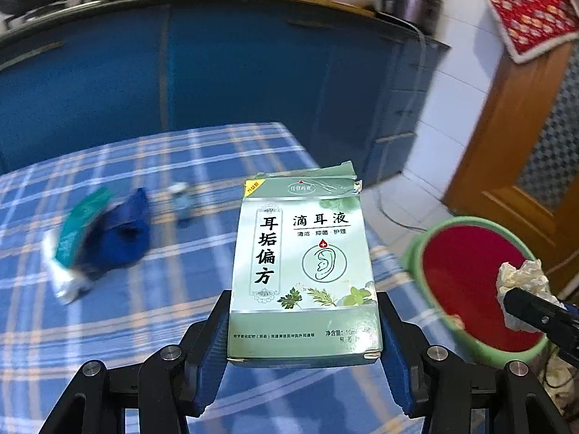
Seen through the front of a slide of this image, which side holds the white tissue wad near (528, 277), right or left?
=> Right
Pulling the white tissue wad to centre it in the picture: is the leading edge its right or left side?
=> Left
